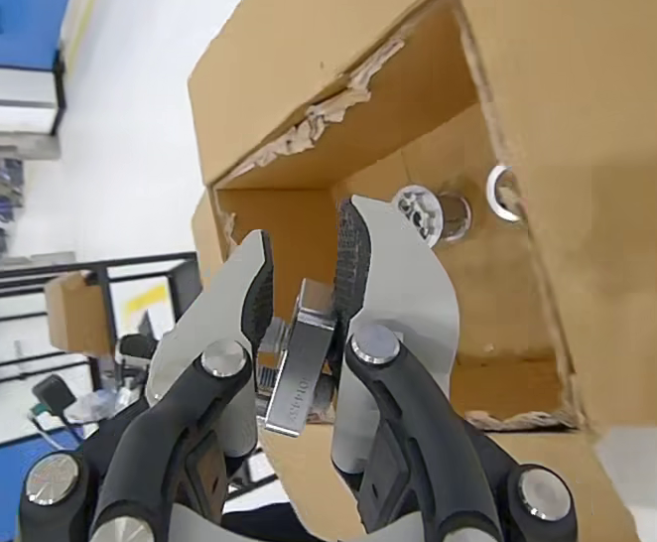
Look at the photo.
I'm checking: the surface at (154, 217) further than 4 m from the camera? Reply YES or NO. NO
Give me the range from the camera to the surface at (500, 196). about 0.40 m
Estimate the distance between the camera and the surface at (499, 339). about 0.42 m
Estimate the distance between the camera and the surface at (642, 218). about 0.19 m
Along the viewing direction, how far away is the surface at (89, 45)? about 3.46 m
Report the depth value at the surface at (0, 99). about 4.01 m
